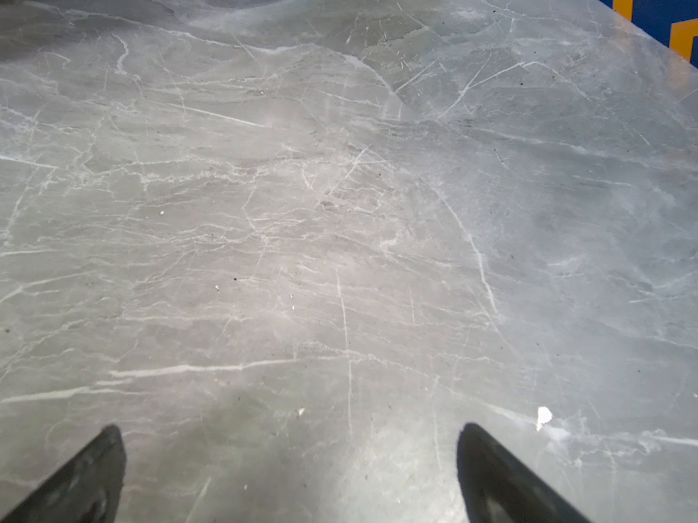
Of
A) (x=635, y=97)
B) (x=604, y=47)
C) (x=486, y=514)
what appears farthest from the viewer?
(x=604, y=47)

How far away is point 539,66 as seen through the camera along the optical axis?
35.8cm

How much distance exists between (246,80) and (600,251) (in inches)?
10.73

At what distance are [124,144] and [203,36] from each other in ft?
0.377

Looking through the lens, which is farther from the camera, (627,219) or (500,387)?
(627,219)

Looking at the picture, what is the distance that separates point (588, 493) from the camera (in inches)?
7.50

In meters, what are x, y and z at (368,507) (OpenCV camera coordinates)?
(0.007, 0.099, 0.154)

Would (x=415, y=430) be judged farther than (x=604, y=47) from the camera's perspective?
No

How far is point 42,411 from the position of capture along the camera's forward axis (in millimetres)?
125

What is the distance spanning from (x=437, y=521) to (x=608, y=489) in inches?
3.67

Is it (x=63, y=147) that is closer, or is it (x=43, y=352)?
(x=43, y=352)

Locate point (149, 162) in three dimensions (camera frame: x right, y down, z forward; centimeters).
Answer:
(-12.0, -5.6, 18.6)

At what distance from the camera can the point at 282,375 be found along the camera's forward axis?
0.164 metres

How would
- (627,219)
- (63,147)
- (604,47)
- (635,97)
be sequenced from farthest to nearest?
(604,47) > (635,97) > (627,219) > (63,147)

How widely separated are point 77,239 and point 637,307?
337 mm

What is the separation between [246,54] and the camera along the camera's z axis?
24.9 cm

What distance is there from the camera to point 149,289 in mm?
158

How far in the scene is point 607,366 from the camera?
227 mm

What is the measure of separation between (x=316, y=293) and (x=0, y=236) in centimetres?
16.2

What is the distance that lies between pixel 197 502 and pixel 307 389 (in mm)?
62

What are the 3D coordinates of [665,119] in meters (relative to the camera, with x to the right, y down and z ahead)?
(0.293, -0.127, 0.375)

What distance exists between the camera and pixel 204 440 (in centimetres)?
14.2

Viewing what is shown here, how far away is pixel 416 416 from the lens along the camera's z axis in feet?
0.581
